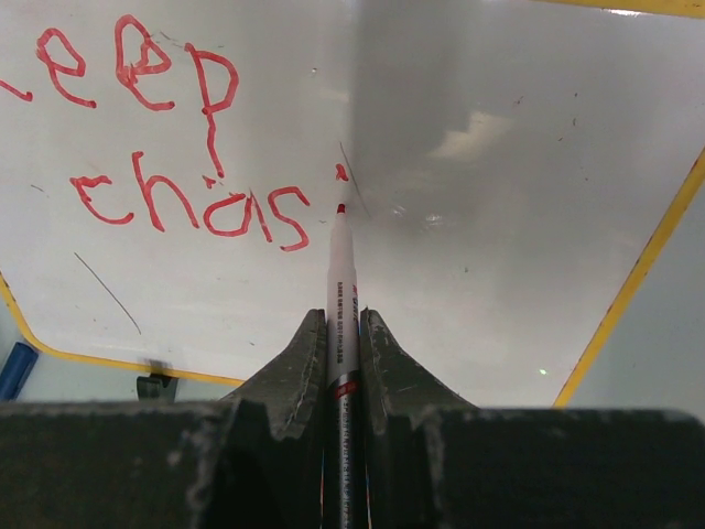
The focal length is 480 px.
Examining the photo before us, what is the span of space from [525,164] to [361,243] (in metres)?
0.069

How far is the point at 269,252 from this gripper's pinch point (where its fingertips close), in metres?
0.069

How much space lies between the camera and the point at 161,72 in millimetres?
162

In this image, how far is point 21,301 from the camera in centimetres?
24.3

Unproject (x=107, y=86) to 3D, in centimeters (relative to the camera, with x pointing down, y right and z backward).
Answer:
(-6.3, -8.7, -16.7)

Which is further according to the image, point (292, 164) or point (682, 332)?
point (682, 332)

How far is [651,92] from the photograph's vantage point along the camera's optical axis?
0.484 ft

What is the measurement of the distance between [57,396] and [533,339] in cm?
27.8

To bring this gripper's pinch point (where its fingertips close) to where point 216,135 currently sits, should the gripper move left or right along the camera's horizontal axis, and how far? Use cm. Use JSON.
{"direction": "left", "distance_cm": 4.8}

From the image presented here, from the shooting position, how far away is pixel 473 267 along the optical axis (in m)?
0.197

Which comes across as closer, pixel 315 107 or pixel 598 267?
pixel 315 107

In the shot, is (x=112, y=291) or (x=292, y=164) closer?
(x=292, y=164)

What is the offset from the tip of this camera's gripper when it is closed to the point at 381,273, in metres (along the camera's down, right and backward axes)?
(-0.014, 0.015, -0.056)

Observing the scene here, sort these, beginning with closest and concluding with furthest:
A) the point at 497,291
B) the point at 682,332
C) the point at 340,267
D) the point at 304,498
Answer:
the point at 304,498 < the point at 340,267 < the point at 497,291 < the point at 682,332

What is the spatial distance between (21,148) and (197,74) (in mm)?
86

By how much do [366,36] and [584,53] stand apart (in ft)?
0.218

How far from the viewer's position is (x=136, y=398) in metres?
0.285

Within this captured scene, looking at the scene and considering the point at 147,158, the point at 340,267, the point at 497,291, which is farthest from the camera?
the point at 497,291

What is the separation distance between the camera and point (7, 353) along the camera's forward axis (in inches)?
11.52

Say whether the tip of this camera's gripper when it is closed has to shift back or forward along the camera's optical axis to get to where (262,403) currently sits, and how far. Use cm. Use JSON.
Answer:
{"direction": "back", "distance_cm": 7.2}

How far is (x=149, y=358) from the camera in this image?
26.2cm

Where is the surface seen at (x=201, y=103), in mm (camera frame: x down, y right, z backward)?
(-57, -54, -167)

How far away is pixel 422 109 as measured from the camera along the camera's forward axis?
16.0 centimetres

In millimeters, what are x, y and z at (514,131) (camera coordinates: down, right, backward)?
(-45, 55, -161)

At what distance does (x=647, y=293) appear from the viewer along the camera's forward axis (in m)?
0.294

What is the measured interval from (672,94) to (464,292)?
10.2cm

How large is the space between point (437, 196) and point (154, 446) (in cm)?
15.8
